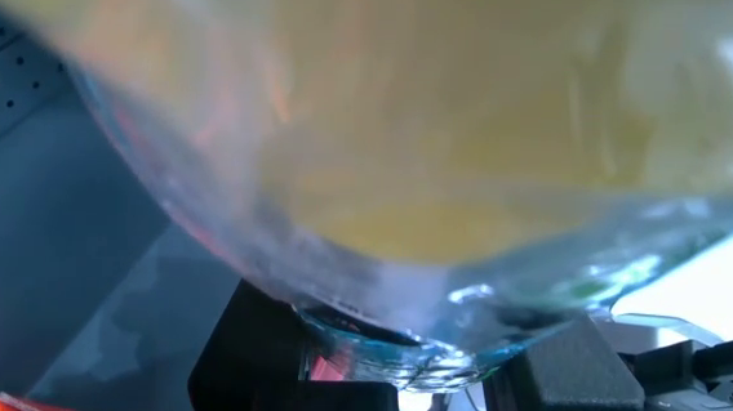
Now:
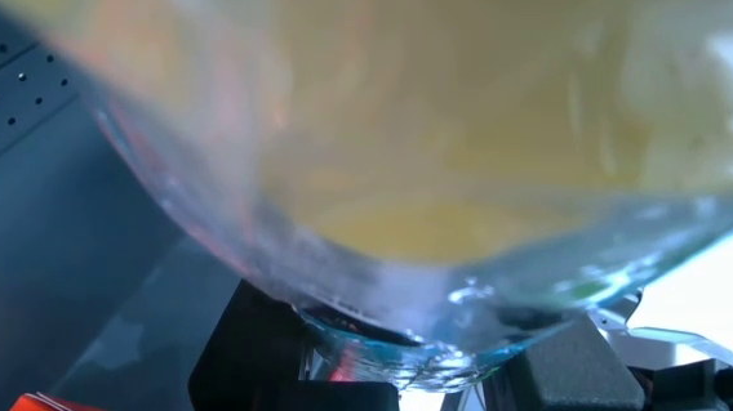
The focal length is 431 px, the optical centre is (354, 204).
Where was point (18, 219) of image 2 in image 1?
out of view
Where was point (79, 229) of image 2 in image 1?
[53, 231]
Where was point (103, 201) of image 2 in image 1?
[78, 202]
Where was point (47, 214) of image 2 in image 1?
[19, 216]
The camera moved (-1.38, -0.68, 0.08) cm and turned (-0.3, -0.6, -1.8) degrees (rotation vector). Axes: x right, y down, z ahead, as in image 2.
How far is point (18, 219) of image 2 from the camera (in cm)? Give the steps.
Match in image 1: out of view, so can't triangulate
Depth by eye ≈ 27.9 cm
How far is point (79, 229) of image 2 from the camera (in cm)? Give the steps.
Match in image 1: (53, 231)
Lens distortion: small
With the camera's turn undone = (53, 231) rotated by (0.3, 0.6, 1.8) degrees = (59, 219)
Disparity in x = 59 - 79 = -20 px
Pixels from centre = 59 - 354 = -295 px
Depth = (focal length * move right - pixels from centre * move ahead) / disparity = (431 * (-1.38) - (-295) * 0.08) / (-20) = (-594.78 - (-23.6)) / (-20) = -571.18 / (-20) = 28.6 cm
